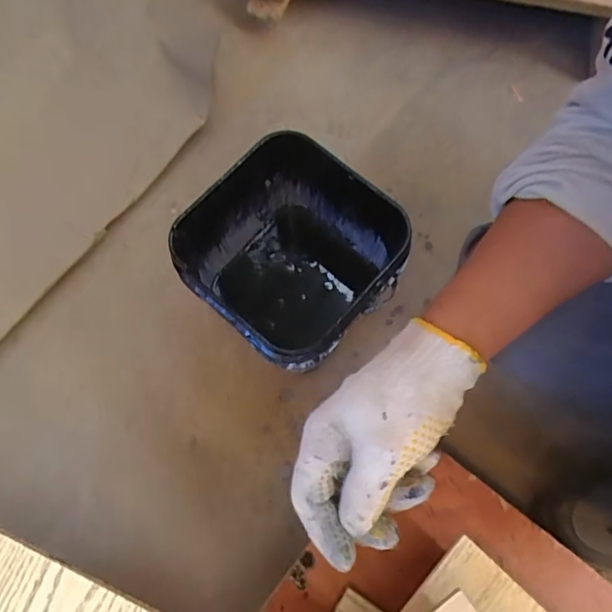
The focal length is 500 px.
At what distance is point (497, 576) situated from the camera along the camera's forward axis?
43.0cm

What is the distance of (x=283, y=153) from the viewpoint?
1.870 ft

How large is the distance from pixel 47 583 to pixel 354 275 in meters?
0.45

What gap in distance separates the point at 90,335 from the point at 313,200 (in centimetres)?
34.4

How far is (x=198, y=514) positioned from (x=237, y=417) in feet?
0.41

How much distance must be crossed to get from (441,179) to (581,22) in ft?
1.24

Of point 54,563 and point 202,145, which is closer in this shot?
point 54,563

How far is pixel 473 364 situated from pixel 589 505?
0.37 metres

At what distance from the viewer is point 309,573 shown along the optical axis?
1.627ft

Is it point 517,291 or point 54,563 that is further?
point 54,563

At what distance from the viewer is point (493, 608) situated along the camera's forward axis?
16.66 inches

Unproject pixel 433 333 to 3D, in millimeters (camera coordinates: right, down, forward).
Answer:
(79, 17, 308)

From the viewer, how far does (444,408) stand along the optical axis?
0.30m

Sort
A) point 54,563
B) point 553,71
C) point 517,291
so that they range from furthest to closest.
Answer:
point 553,71
point 54,563
point 517,291

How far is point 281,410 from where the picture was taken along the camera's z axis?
2.106 feet

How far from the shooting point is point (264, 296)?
636 mm

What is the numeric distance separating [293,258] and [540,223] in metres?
0.37

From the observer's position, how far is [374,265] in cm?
64.5

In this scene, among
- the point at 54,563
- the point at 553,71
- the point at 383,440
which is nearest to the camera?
the point at 383,440

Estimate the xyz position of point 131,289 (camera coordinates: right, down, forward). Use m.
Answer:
(-0.238, -0.022, 0.675)

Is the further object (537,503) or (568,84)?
(568,84)

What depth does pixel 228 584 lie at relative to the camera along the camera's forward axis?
1.941ft

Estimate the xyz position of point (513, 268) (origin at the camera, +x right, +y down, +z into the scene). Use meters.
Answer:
(0.141, -0.025, 0.336)
